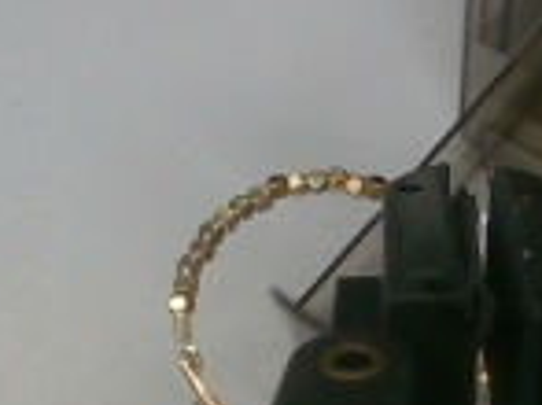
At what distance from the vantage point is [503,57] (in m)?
0.17

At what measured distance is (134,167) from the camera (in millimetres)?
225

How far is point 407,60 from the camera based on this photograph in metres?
0.23

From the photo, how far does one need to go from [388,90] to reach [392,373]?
0.17 m

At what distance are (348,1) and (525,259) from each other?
18.2 centimetres

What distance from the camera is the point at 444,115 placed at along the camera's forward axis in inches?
8.55

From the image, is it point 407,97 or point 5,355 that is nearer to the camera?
point 5,355

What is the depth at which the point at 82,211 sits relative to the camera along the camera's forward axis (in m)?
0.22

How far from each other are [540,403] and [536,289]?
0.01 metres

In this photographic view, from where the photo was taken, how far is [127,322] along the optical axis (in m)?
0.20

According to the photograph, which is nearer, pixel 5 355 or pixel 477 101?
pixel 477 101

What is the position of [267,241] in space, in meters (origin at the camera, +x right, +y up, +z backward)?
(0.000, -0.010, -0.205)

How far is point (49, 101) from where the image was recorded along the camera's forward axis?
0.798ft

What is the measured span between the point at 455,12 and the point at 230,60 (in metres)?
0.07

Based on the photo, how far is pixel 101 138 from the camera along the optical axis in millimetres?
233

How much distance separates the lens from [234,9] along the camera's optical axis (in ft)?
0.83

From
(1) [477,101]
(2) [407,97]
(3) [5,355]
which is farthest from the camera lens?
(2) [407,97]

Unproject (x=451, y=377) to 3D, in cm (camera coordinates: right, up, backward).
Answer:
(1.7, -1.7, -7.5)

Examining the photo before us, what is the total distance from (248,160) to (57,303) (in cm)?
6.0

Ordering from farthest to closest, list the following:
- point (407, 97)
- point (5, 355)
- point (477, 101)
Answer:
point (407, 97) → point (5, 355) → point (477, 101)

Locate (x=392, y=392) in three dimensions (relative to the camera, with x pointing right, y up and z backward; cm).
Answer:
(1.0, -1.6, -6.6)
